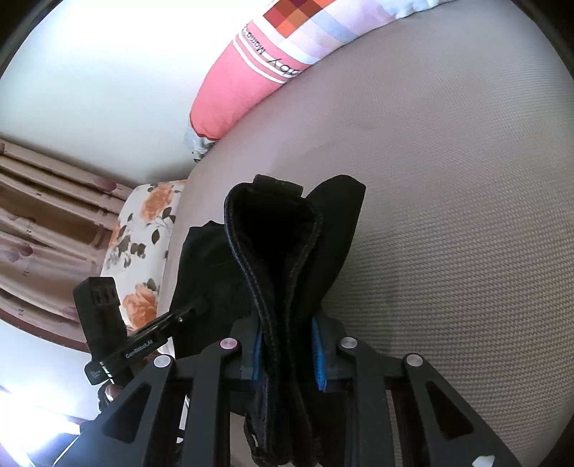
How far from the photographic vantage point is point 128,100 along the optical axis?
1.581 ft

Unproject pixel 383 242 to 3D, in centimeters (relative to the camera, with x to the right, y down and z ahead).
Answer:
(7.4, -0.1, 15.7)

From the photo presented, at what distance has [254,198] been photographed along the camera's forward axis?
11.5 centimetres

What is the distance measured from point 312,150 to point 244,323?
0.734ft

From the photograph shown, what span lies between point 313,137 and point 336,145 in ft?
0.162

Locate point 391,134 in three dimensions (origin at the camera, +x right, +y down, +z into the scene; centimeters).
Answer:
(9.9, -10.3, 17.2)

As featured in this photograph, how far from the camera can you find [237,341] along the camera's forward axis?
80 mm

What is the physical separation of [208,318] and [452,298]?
0.218m

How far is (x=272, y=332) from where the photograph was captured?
0.288 feet

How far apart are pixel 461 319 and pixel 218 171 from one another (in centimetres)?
52.2

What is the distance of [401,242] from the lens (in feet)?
0.478

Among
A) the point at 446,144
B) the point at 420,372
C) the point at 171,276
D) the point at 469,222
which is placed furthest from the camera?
the point at 171,276

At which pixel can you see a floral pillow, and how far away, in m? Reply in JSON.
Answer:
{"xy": [140, 248], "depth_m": 0.674}

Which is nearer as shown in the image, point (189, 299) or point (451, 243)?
point (451, 243)

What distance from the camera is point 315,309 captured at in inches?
4.01

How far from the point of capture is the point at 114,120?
557mm

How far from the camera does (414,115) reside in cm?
15.5

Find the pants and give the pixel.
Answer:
[280, 258]

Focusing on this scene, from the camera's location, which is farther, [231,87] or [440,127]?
[231,87]
